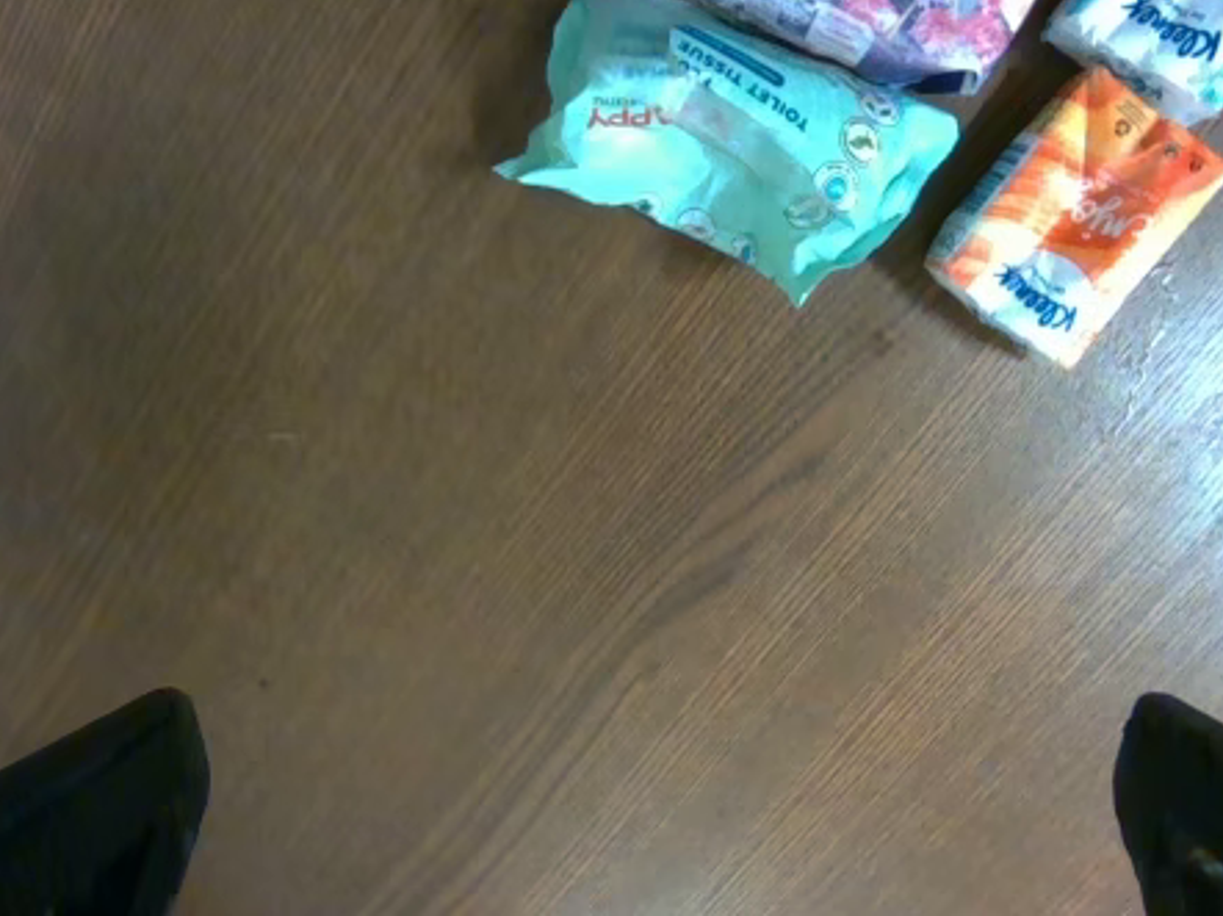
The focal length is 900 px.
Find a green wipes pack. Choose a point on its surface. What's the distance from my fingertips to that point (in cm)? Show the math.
Where the fingertips would meet: pixel (645, 744), depth ≈ 9.5 cm
Green wipes pack: pixel (706, 131), depth ≈ 25.7 cm
Ahead = object depth − fingertip depth = 25.7 − 9.5 = 16.2 cm
Right of the fingertips ≈ 1.7 cm
Down from the fingertips ≈ -11.6 cm
Total distance = √(ahead² + right² + down²) = √(16.2² + 1.7² + (-11.6)²) = 20.0 cm
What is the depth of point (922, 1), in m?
0.23
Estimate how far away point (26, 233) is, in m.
0.31
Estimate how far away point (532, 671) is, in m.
0.33
